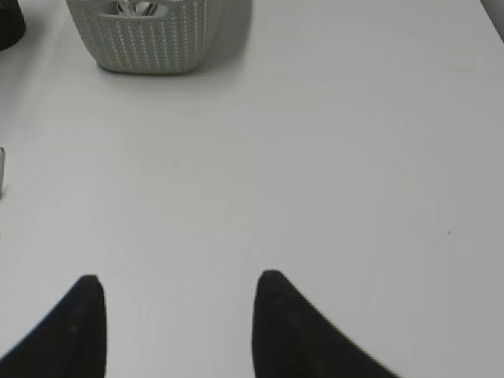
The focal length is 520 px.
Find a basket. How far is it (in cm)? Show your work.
Position in the image: (170, 40)
Opposite edges: (75, 22), (219, 22)
Size in the image = 219 − 75 = 144 px
Actual size ≈ 13.9 cm
Depth = focal length × actual size ÷ size in the image = 520 × 13.9 ÷ 144 = 50.2 cm
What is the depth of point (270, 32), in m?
0.567
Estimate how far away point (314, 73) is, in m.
0.521
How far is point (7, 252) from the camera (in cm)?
41.6
